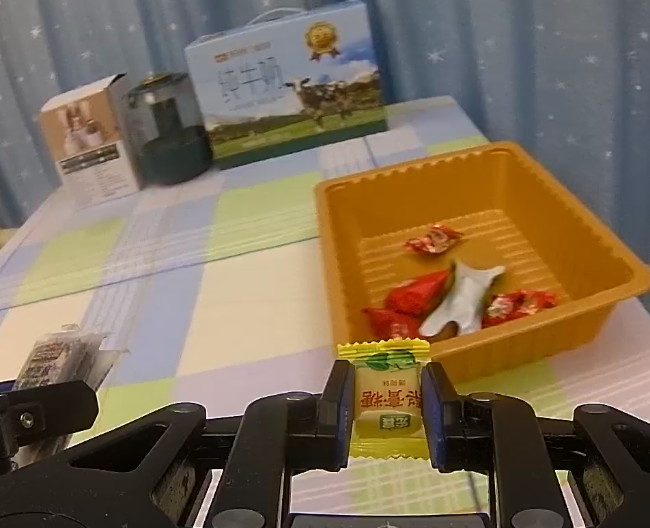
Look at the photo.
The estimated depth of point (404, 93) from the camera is 0.926 m.
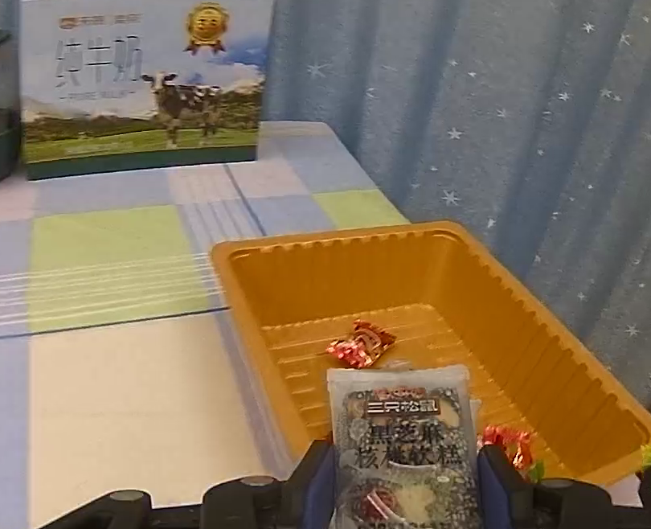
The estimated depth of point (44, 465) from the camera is 0.330 m.
